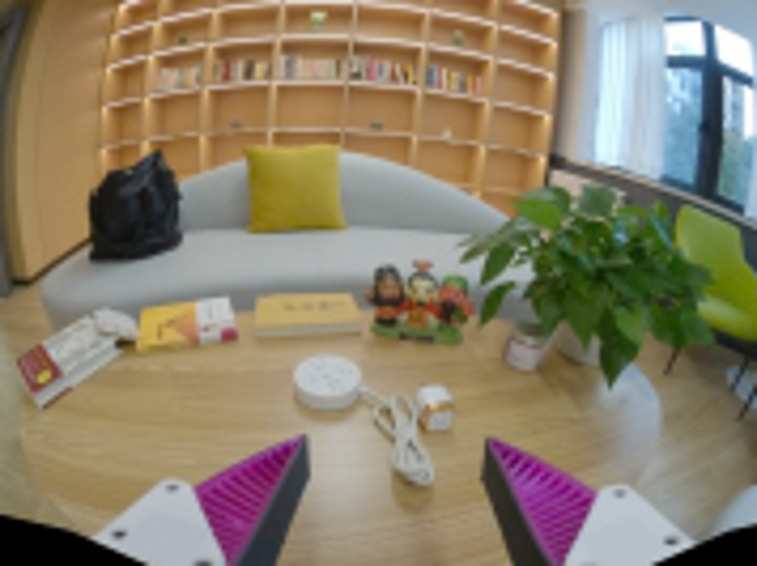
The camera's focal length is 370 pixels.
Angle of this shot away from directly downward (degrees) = 66
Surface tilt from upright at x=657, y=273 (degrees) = 61
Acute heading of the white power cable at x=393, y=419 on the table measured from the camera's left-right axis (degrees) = 76
